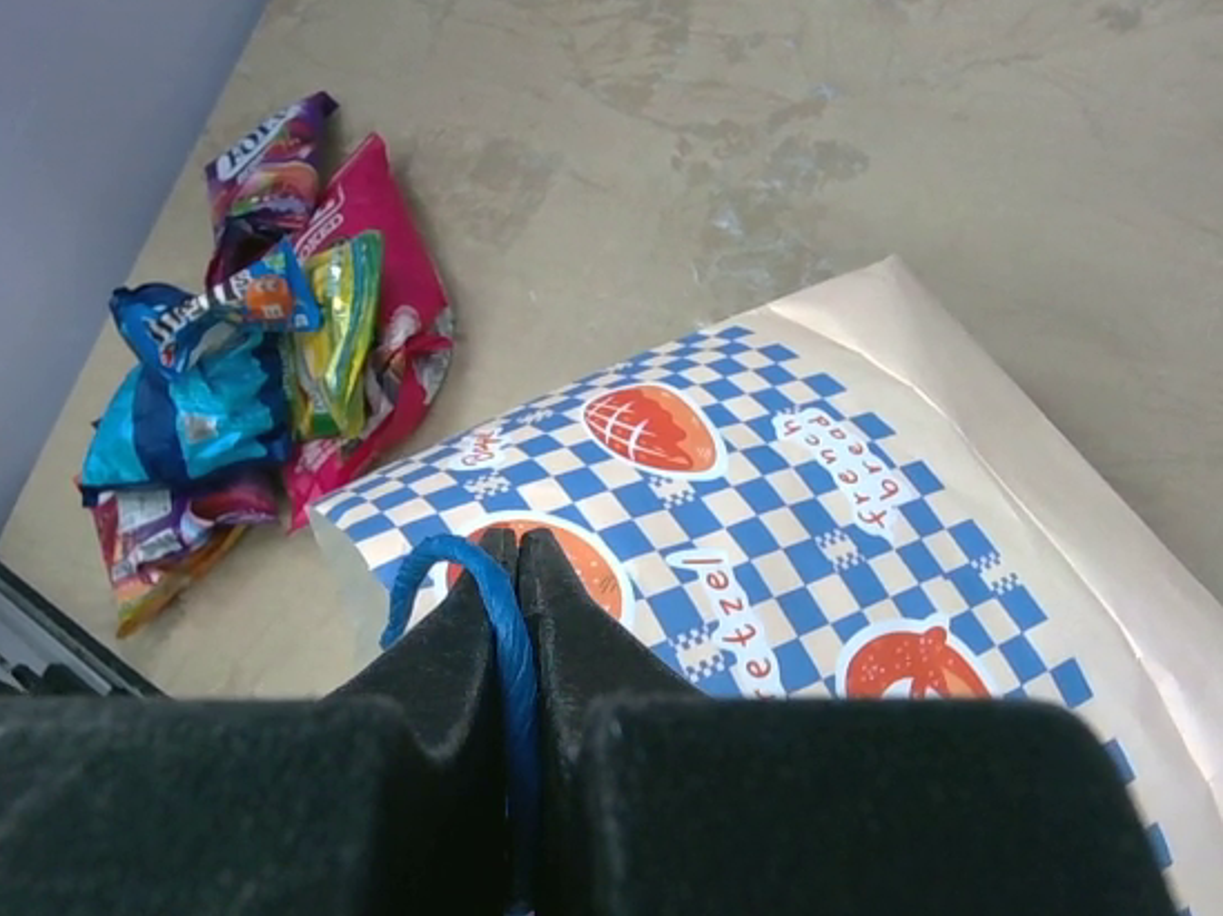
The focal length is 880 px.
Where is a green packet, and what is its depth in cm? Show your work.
Pixel: (324, 366)
Edges: (319, 435), (342, 244)
Size in pixels = sqrt((342 - 319)^2 + (435 - 244)^2) = 192 px
Actual size: about 12.8 cm
Distance from the camera = focal length * actual size / size in pixels = 880 * 12.8 / 192 = 58.7 cm
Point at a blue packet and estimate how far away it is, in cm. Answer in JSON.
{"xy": [206, 422], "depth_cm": 57.6}
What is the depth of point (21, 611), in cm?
74.7
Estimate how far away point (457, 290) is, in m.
0.64
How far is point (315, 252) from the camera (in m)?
0.63
